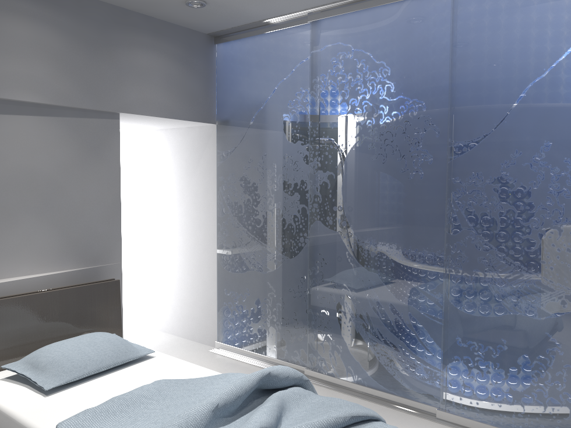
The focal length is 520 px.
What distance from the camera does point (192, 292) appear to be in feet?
15.9

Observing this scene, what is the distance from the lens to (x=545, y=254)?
2835 millimetres

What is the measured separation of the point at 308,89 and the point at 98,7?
61.7 inches

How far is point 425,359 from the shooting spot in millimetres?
3337

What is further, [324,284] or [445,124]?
[324,284]

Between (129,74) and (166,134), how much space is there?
1193mm

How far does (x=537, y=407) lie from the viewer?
2.90 m

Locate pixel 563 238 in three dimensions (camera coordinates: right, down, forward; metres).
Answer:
(1.50, 0.13, 2.77)

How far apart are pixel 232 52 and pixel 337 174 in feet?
4.89

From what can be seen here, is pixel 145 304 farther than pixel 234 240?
Yes

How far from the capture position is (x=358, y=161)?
3.58 m

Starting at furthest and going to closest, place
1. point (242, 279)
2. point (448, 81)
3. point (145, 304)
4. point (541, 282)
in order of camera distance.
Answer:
point (145, 304), point (242, 279), point (448, 81), point (541, 282)

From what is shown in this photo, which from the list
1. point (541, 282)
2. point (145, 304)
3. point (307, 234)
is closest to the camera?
point (541, 282)

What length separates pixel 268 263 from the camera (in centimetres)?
419

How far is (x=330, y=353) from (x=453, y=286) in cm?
112

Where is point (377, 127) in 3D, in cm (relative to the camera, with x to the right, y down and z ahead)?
(62, -58, 347)

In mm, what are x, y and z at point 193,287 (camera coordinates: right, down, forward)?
(-862, 691, 4824)

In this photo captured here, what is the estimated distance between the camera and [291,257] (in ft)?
13.2

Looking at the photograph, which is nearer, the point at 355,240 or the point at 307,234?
the point at 355,240

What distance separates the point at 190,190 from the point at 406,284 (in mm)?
2278

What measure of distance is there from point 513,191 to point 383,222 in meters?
0.86

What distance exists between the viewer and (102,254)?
372 centimetres

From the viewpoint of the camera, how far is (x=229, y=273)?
4479mm
